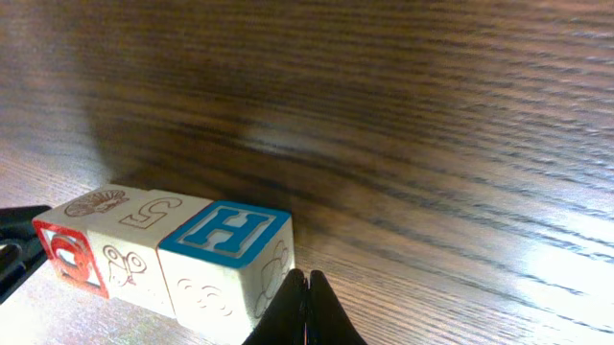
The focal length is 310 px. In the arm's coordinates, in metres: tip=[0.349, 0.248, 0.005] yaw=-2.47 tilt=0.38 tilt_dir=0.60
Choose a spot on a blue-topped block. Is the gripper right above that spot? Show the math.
Blue-topped block: at (223, 238)
Spot straight below the gripper: (318, 258)
Error right in the picture ≈ -0.022 m
Error up in the picture ≈ 0.015 m
Picture right, in the arm's axes = (cos(yaw), sin(yaw)) = (cos(-2.47), sin(-2.47)) = (-0.783, -0.622)
Picture up, in the arm's axes = (-sin(yaw), cos(yaw)) = (0.622, -0.783)
Move = error right × picture right + error up × picture up = -0.022 × (-0.783, -0.622) + 0.015 × (0.622, -0.783) = (0.027, 0.002) m
Target = tip + move = (0.349, 0.248) + (0.027, 0.002) = (0.376, 0.250) m
Distance to move = √(0.027² + 0.002²) = 0.027 m
Lined up (within 0.02 m)? 0.027 ≥ 0.02, so no
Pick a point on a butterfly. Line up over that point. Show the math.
Butterfly: at (127, 264)
Spot straight below the gripper: (318, 258)
Error right in the picture ≈ -0.053 m
Error up in the picture ≈ 0.004 m
Picture right, in the arm's axes = (cos(yaw), sin(yaw)) = (cos(-2.47), sin(-2.47)) = (-0.783, -0.622)
Picture up, in the arm's axes = (-sin(yaw), cos(yaw)) = (0.622, -0.783)
Move = error right × picture right + error up × picture up = -0.053 × (-0.783, -0.622) + 0.004 × (0.622, -0.783) = (0.044, 0.030) m
Target = tip + move = (0.349, 0.248) + (0.044, 0.030) = (0.393, 0.278) m
Distance to move = √(0.044² + 0.030²) = 0.053 m
Already lined up (within 0.02 m)? 0.053 ≥ 0.02, so no
